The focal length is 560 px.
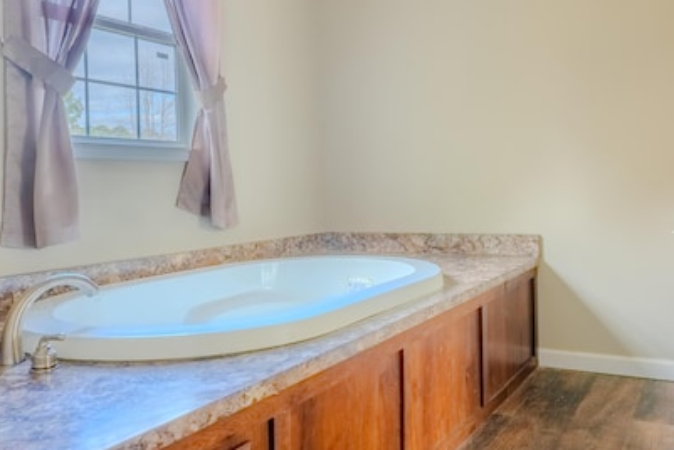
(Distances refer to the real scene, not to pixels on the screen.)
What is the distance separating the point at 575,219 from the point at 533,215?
202 mm

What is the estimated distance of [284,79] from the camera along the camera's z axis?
10.4ft

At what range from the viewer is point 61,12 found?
80.4 inches

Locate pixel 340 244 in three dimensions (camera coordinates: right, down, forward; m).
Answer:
(0.03, 0.11, 3.37)

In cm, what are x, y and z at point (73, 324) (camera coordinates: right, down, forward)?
(-68, 26, 155)

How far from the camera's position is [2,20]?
6.33 feet

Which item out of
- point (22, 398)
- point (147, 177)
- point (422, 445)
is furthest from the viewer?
point (147, 177)

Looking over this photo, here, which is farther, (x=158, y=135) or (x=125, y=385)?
(x=158, y=135)

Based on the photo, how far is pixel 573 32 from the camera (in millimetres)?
2574

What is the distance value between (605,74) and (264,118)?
1727 mm

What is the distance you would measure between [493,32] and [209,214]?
5.54 ft

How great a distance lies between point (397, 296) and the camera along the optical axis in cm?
177

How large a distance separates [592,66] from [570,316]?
121cm

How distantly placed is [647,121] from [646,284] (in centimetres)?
75

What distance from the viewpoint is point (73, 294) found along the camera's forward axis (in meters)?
1.96

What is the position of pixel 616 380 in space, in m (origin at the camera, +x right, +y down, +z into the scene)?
(1.29, 0.71, 2.55)

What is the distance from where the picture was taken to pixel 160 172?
2.50 meters

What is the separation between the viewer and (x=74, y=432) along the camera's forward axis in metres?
0.97

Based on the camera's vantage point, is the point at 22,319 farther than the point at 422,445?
No

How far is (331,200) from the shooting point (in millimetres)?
3431

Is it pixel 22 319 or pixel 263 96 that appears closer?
pixel 22 319

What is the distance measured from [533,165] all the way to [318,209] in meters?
1.30

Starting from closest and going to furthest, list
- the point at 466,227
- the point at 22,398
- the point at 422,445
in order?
the point at 22,398
the point at 422,445
the point at 466,227
